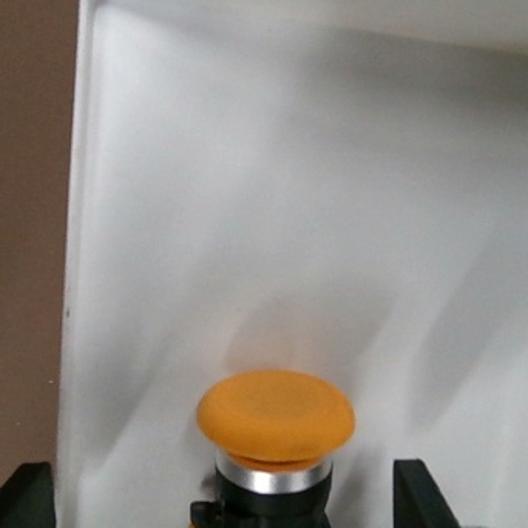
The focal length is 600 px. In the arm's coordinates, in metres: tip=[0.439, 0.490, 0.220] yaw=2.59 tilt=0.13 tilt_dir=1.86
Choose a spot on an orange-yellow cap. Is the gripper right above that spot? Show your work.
Orange-yellow cap: at (275, 419)
Spot straight below the gripper: (223, 473)
Offset right in the picture ≈ 0.013 m
Offset up in the picture ≈ 0.021 m
Picture right, in the arm's axes = (cos(yaw), sin(yaw)) = (cos(2.59), sin(2.59)) = (-0.852, 0.524)
Picture up, in the arm's axes = (-sin(yaw), cos(yaw)) = (-0.524, -0.852)
Move = offset right × picture right + offset up × picture up = 0.013 × (-0.852, 0.524) + 0.021 × (-0.524, -0.852) = (-0.022, -0.011) m
Goal = tip + move = (0.439, 0.490) + (-0.022, -0.011) = (0.417, 0.479) m
Distance to move = √((-0.022)² + (-0.011)²) = 0.025 m
Lined up (within 0.02 m)? 0.025 ≥ 0.02, so no
